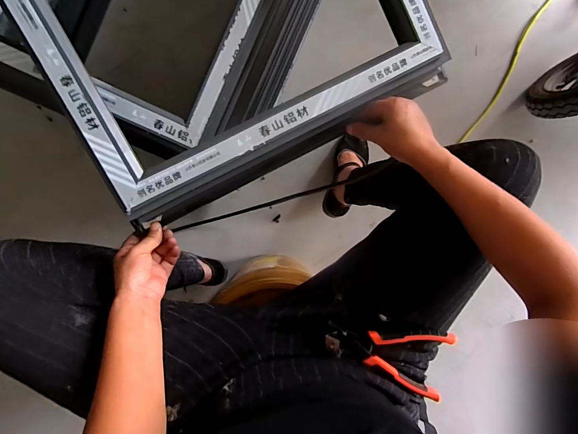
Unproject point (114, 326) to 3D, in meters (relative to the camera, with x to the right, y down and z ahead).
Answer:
(-0.211, 0.134, 0.422)

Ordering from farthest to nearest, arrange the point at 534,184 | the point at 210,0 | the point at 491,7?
1. the point at 491,7
2. the point at 210,0
3. the point at 534,184

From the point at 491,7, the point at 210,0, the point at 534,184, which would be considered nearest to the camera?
the point at 534,184

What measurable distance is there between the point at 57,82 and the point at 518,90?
110.3 cm

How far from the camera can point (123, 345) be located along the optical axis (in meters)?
0.412

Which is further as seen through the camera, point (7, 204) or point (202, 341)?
point (7, 204)

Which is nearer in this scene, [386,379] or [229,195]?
[386,379]

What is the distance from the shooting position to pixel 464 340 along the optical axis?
3.383 feet

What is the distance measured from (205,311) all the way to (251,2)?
1.529 ft

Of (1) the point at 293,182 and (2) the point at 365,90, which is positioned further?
(1) the point at 293,182

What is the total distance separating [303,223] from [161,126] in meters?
0.496

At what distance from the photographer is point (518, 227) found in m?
0.330

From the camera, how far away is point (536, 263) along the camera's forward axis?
31.8cm

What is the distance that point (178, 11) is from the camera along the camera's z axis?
0.840 meters

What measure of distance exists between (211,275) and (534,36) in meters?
1.151

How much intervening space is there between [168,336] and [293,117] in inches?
13.44

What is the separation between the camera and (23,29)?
42.3 centimetres

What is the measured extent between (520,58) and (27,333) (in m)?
1.272

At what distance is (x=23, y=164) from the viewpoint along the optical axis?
0.917 m

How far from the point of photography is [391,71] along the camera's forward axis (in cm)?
44.6

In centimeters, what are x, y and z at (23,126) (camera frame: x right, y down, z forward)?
(-66.9, -22.9, 89.8)

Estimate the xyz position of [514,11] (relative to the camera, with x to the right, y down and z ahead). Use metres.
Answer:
(0.655, -0.595, 0.906)

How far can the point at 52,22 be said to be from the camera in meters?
0.425
